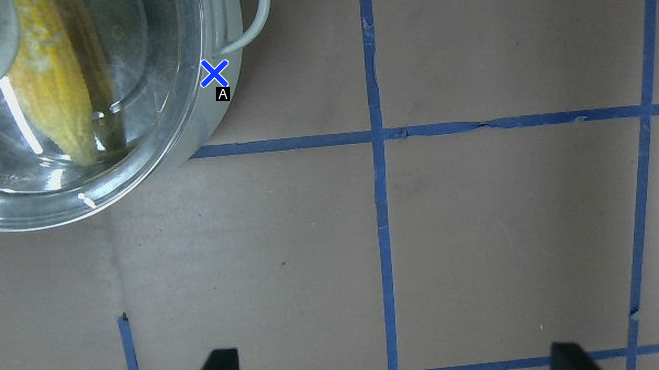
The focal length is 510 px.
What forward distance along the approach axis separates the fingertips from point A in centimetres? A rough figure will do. 16
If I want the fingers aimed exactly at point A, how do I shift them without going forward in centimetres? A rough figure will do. 10 to the left, 11 up
